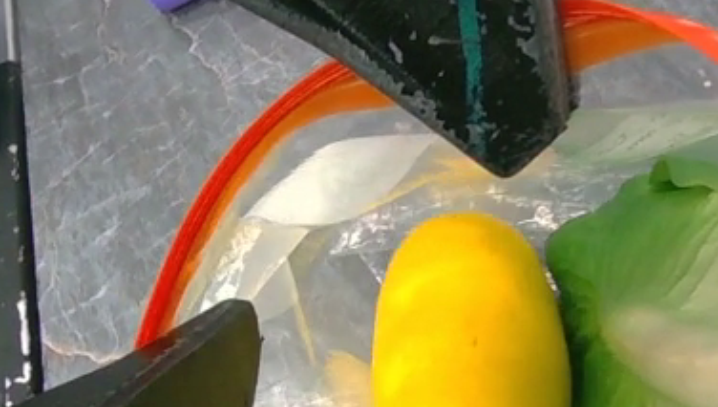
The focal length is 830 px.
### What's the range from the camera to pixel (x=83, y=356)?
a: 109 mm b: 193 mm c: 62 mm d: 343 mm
d

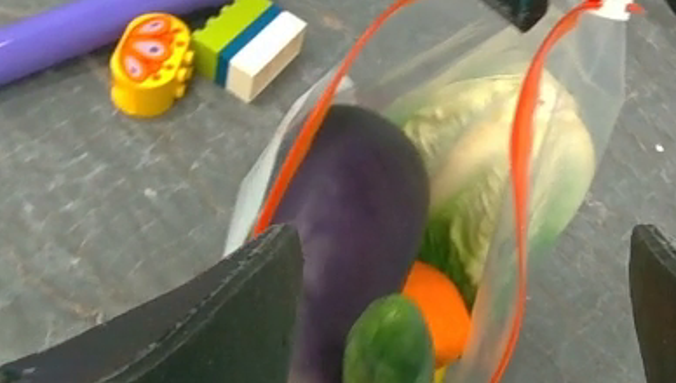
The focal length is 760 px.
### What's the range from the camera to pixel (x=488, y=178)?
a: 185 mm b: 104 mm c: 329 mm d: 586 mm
c

